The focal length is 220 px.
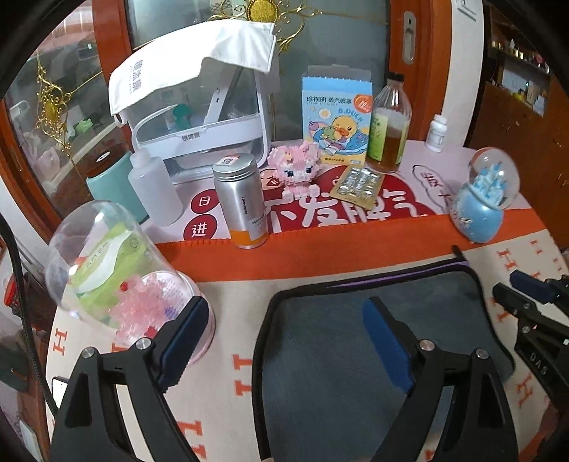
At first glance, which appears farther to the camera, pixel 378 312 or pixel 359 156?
pixel 359 156

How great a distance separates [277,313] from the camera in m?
0.21

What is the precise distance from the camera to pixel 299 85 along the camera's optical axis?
0.44 meters

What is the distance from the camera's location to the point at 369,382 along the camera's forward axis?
0.16m

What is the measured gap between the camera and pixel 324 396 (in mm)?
153

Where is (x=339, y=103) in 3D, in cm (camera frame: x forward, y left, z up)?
(30.3, -9.3, 22.9)

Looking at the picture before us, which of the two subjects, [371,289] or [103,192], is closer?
[371,289]

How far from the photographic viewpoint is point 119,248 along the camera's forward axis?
11.3cm

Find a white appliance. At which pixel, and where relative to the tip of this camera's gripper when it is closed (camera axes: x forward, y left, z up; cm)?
[199,117], offset (17.6, 14.0, 24.1)

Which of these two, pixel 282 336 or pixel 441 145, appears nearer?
pixel 282 336

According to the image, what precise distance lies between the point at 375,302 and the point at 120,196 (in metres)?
0.37

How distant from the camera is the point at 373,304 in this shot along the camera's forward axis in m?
0.10

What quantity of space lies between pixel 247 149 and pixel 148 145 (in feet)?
0.59

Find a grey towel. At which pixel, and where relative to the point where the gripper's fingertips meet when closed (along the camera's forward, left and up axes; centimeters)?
(331, 355), offset (4.9, -4.5, -7.2)

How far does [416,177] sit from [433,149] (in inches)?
7.60

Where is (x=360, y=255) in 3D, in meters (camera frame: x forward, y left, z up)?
(0.264, -0.098, -0.018)

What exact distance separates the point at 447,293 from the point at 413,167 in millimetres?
308

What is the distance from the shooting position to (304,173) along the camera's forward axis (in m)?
0.31

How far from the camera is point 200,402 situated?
0.16 meters

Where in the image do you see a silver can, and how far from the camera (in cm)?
(244, 203), 23.1 cm
